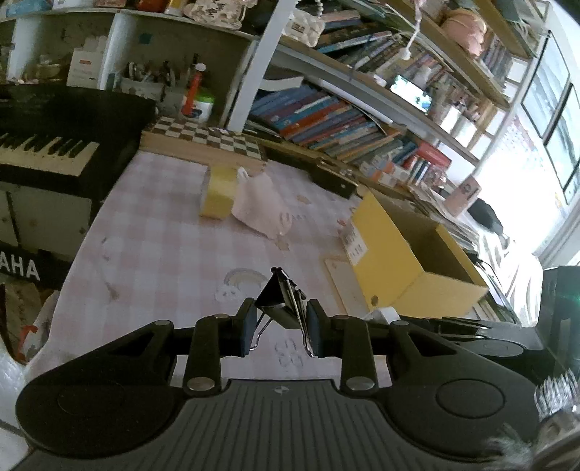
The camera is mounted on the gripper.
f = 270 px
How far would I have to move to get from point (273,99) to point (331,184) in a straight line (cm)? 30.2 centimetres
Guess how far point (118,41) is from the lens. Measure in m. 0.505 metres
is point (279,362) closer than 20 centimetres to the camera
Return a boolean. false
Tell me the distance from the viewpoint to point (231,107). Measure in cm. 65.5 centimetres
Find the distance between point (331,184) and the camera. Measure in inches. 28.1 inches
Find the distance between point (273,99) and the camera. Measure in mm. 706 millimetres
